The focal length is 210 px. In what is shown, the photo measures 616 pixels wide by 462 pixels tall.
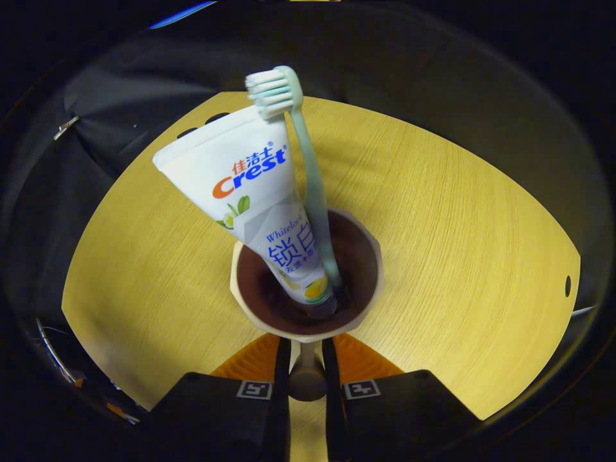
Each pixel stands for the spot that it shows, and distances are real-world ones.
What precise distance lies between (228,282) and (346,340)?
0.15 metres

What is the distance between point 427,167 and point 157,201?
41.7 centimetres

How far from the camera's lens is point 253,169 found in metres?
0.06

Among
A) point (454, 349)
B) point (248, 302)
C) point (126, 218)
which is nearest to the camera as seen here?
point (248, 302)

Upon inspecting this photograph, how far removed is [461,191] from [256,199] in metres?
0.30

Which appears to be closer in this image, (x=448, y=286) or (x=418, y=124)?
(x=448, y=286)

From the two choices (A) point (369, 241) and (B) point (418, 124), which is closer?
(A) point (369, 241)

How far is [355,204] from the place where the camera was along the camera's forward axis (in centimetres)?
23.5

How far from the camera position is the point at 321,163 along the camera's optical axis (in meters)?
0.26

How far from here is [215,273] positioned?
0.21 m

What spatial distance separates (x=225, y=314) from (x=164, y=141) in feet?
1.38

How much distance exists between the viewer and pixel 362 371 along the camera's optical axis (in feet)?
0.24

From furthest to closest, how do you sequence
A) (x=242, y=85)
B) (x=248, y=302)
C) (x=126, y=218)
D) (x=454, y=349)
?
(x=242, y=85)
(x=126, y=218)
(x=454, y=349)
(x=248, y=302)

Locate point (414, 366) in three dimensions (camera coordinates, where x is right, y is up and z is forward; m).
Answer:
(0.118, -0.166, 0.155)

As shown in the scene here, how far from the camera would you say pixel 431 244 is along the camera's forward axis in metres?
0.21

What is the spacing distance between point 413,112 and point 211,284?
40.7cm

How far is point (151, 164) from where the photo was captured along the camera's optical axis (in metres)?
0.30

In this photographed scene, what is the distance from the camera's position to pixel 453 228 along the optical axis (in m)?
0.21

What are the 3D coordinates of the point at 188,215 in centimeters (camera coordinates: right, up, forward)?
(-16.3, 2.5, 24.7)

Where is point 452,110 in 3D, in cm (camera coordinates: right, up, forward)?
(21.3, 20.3, 19.5)

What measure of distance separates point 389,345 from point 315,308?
122mm

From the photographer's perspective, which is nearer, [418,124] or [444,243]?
[444,243]

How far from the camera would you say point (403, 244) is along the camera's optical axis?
211mm
